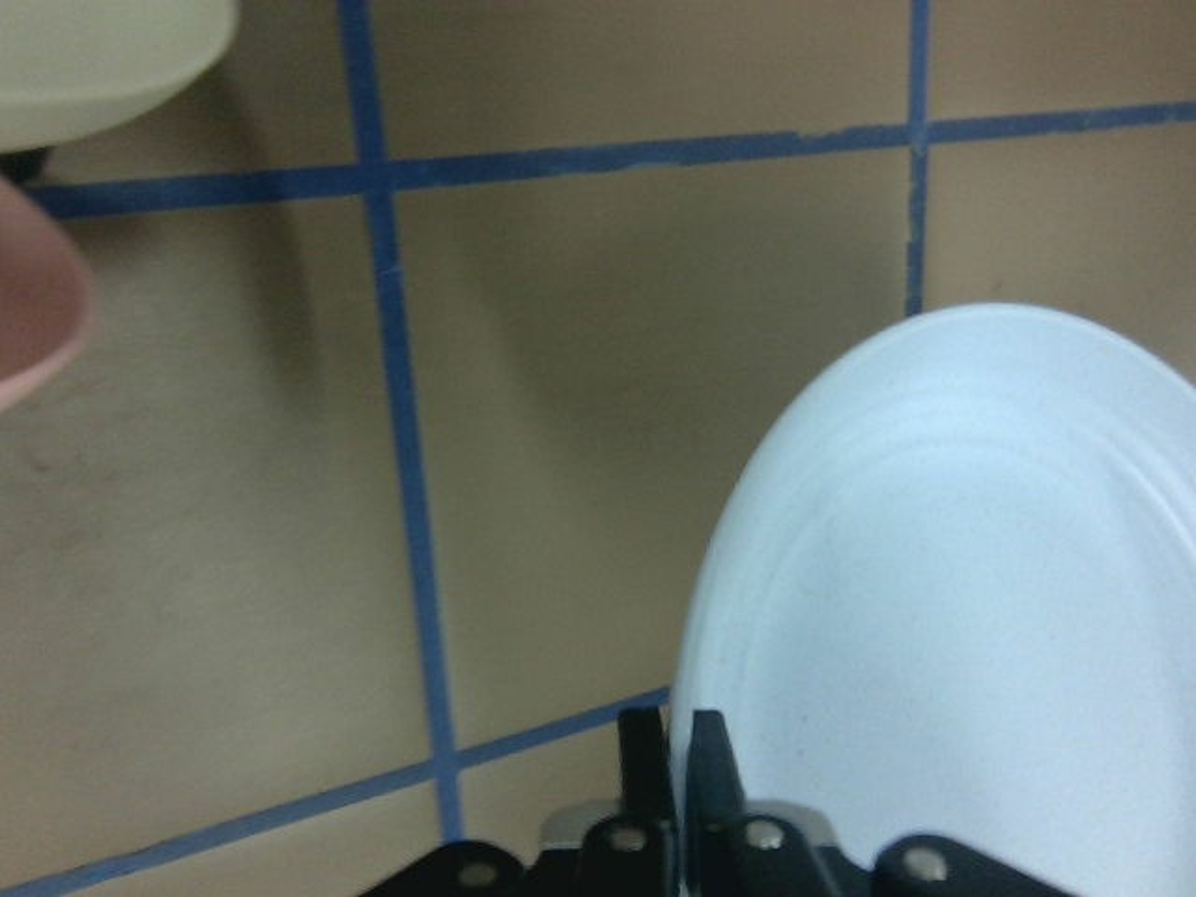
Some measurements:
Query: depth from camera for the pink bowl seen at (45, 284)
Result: 21.8 cm
